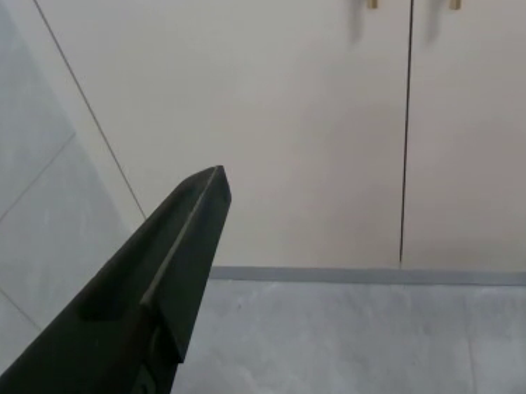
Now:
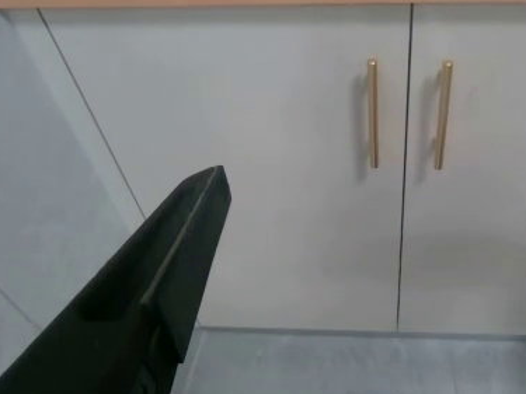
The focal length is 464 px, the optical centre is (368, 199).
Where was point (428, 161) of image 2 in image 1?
[442, 7]
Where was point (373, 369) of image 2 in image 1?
[372, 318]
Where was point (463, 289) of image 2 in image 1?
[480, 209]
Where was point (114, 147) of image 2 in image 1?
out of view
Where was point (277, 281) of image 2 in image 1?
[256, 198]
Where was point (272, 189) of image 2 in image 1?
[245, 57]
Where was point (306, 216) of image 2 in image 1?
[288, 99]
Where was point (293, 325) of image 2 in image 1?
[278, 262]
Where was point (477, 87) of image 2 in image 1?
out of view
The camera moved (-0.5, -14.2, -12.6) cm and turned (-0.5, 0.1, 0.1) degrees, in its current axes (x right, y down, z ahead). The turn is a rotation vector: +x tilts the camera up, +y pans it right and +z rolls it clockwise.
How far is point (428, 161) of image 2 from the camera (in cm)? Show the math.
In image 1: (442, 7)
Lens distortion: small
Without the rotation = (442, 7) rotated by (0.5, -0.1, -0.1) degrees = (441, 2)
Shift in y = 2 - 161 = -159 px
Pixels from centre = 2 - 199 = -197 px
Depth = (focal length × move down - pixels from centre × move ahead) / shift = (464 × (-14.2) - (-197) × (-12.6)) / (-159) = (-6588.8 - 2482.2) / (-159) = -9071 / (-159) = 57.1 cm
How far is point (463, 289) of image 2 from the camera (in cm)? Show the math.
In image 1: (480, 209)
Lens distortion: small
Without the rotation = (480, 209) rotated by (0.5, -0.1, -0.1) degrees = (479, 205)
Shift in y = 205 - 289 = -84 px
Pixels from centre = 205 - 199 = 6 px
Depth = (focal length × move down - pixels from centre × move ahead) / shift = (464 × (-14.2) - 6 × (-12.6)) / (-84) = (-6588.8 - (-75.6)) / (-84) = -6513.2 / (-84) = 77.5 cm
